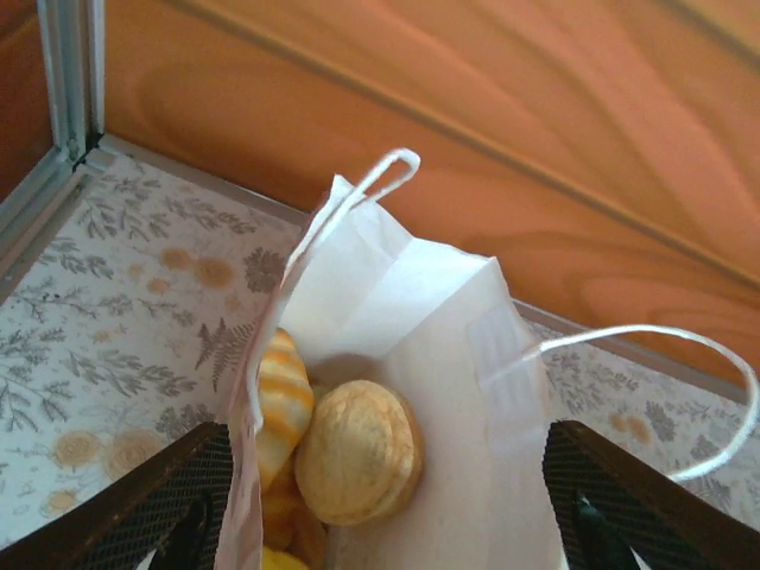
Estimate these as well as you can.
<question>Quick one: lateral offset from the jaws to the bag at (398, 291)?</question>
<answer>0.008 m right.</answer>
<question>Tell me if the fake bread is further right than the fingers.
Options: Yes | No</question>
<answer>No</answer>
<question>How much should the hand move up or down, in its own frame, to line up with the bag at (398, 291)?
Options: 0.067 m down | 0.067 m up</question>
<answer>0.067 m down</answer>
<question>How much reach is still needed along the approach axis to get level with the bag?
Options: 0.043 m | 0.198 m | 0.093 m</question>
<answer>0.198 m</answer>
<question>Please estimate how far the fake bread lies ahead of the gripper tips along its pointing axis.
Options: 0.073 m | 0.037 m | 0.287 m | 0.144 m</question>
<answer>0.144 m</answer>
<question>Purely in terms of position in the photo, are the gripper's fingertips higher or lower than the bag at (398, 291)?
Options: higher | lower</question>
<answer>lower</answer>
